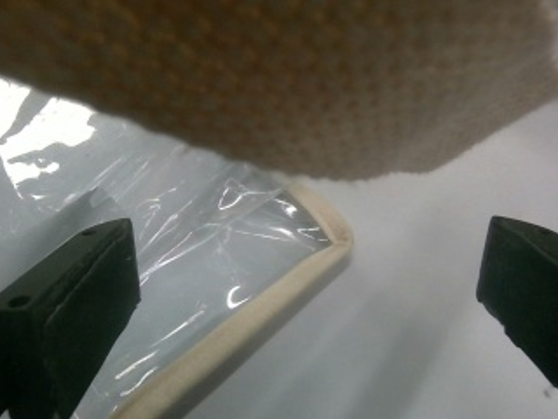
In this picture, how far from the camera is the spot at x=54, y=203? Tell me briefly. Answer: From the viewpoint of this photo, the spot at x=54, y=203 is 158mm away.
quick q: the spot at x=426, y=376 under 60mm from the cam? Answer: nope
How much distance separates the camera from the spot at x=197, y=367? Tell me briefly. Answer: The spot at x=197, y=367 is at a depth of 118mm.
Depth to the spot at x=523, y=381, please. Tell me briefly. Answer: In camera coordinates, the spot at x=523, y=381 has a depth of 153mm.
